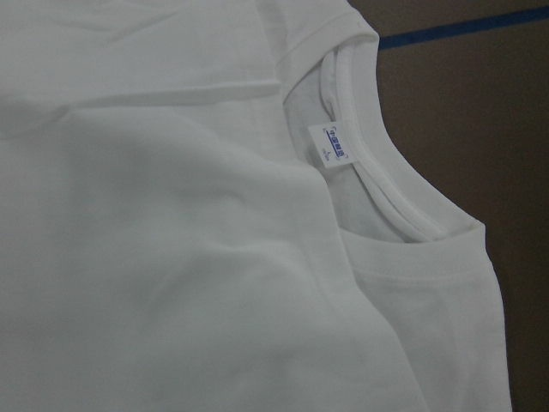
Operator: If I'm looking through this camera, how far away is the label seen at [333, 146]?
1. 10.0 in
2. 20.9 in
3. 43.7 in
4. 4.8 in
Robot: 1. 10.0 in
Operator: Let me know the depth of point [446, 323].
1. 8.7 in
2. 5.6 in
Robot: 1. 8.7 in
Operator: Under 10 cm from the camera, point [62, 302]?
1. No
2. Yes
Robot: 1. No
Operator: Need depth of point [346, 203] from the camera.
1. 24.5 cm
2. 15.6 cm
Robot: 1. 24.5 cm
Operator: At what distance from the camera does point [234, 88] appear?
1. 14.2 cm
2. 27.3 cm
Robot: 2. 27.3 cm
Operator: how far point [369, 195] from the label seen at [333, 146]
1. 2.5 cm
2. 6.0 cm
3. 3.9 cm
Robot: 3. 3.9 cm
